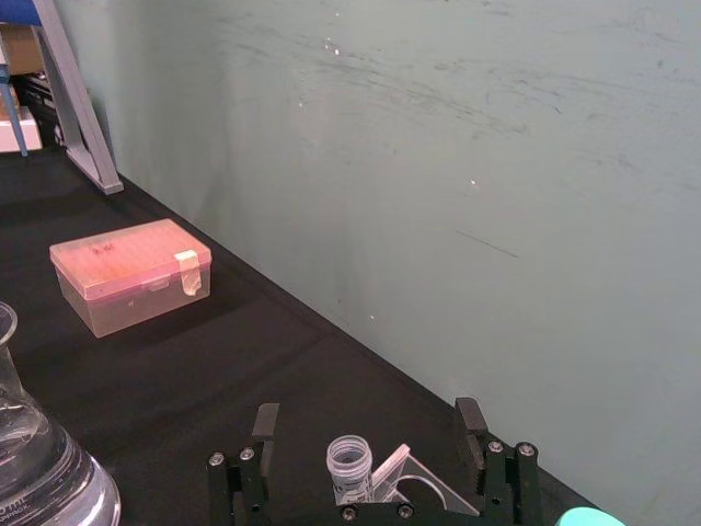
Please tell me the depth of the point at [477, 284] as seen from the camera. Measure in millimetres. 710 millimetres
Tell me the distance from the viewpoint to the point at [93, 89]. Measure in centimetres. 142.0 centimetres
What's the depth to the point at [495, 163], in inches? 24.5 inches
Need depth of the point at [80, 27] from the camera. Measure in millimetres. 1327 millimetres
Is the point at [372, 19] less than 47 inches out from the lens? yes
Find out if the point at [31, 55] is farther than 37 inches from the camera yes
